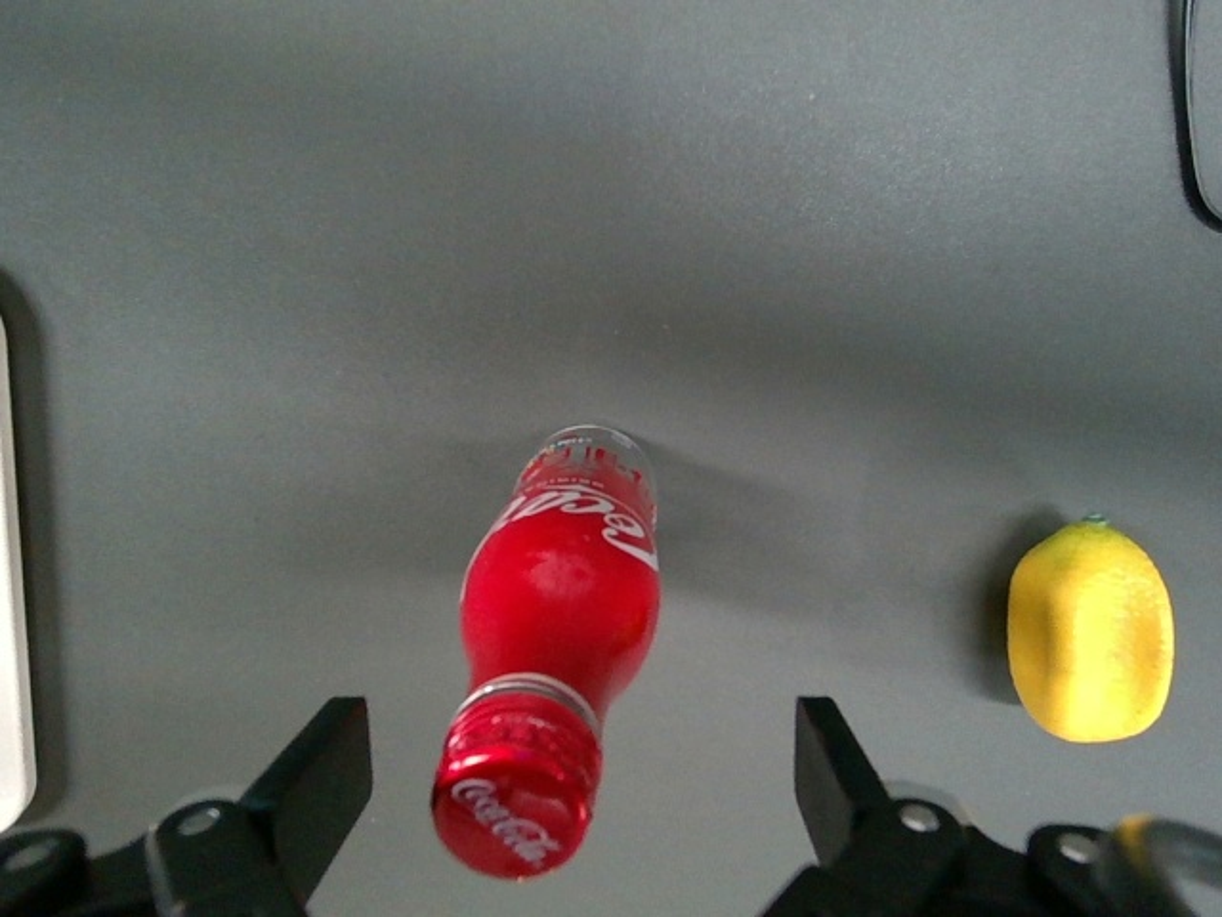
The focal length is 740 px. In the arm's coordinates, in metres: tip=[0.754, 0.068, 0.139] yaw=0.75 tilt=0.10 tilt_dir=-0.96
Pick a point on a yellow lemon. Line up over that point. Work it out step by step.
Yellow lemon: at (1089, 633)
Where the gripper would land: (573, 712)
Gap right in the image ~ 0.171 m
Gap up in the image ~ -0.034 m (measured in the arm's xy plane; from this camera angle, the point appears above the landing spot)
Image right, in the arm's axes = (cos(yaw), sin(yaw)) = (cos(0.75), sin(0.75)) = (0.732, 0.682)
Image up, in the arm's axes = (-sin(yaw), cos(yaw)) = (-0.682, 0.732)
Move = gap right * image right + gap up * image up = 0.171 * (0.732, 0.682) + (-0.034) * (-0.682, 0.732) = (0.148, 0.092) m
Goal = tip + move = (0.754, 0.068) + (0.148, 0.092) = (0.902, 0.160) m
Distance to move = sqrt(0.148**2 + 0.092**2) = 0.174 m
Already lined up (within 0.02 m)? 0.174 >= 0.02, so no
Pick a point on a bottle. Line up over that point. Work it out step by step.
Bottle: at (558, 652)
Where the gripper would land: (573, 712)
Gap right in the image ~ -0.003 m
Gap up in the image ~ 0.015 m
Image right, in the arm's axes = (cos(yaw), sin(yaw)) = (cos(0.75), sin(0.75)) = (0.732, 0.682)
Image up, in the arm's axes = (-sin(yaw), cos(yaw)) = (-0.682, 0.732)
Move = gap right * image right + gap up * image up = -0.003 * (0.732, 0.682) + 0.015 * (-0.682, 0.732) = (-0.012, 0.009) m
Goal = tip + move = (0.754, 0.068) + (-0.012, 0.009) = (0.742, 0.077) m
Distance to move = sqrt((-0.012)**2 + 0.009**2) = 0.015 m
Already lined up (within 0.02 m)? 0.015 < 0.02, so yes
